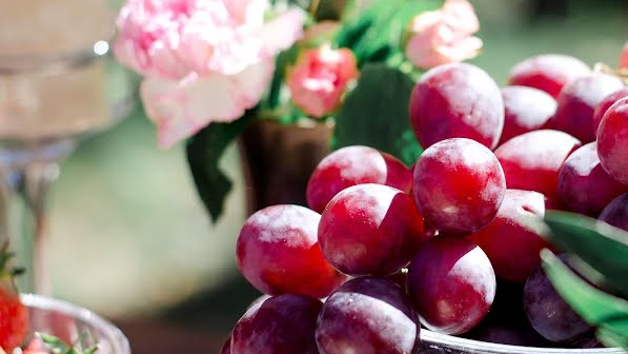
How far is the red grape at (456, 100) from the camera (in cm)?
67.4
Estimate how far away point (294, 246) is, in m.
0.646
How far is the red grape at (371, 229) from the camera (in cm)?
62.8
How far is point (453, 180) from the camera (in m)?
0.626
